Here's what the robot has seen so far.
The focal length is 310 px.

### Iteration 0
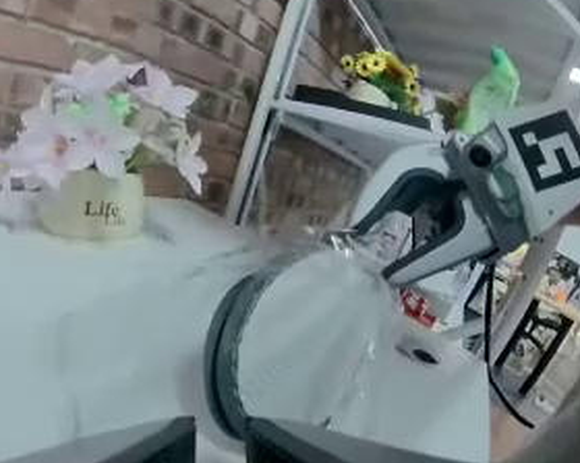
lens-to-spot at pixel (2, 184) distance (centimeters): 20.7
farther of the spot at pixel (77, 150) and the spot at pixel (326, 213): spot at pixel (326, 213)
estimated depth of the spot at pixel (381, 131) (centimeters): 55.6

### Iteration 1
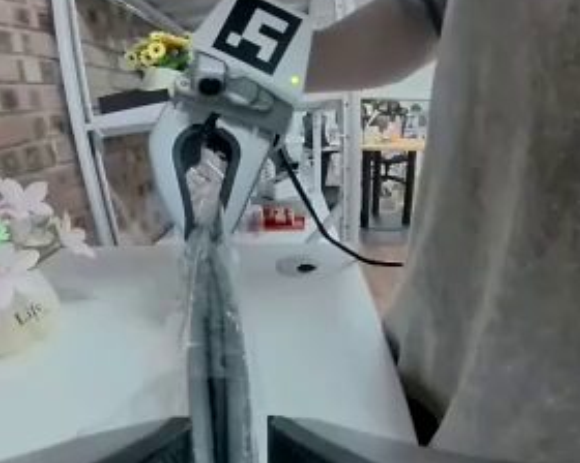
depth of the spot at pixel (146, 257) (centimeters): 50.9
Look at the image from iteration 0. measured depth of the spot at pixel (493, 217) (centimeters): 22.8
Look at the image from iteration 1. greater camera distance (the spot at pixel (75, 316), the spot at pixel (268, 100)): spot at pixel (75, 316)
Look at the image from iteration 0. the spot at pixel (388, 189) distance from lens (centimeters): 24.5
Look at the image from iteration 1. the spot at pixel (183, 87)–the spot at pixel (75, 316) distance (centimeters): 31.9
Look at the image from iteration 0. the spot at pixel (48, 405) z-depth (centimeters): 10.8
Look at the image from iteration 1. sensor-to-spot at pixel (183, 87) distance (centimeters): 22.4
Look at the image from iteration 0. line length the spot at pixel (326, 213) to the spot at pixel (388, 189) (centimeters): 103.4
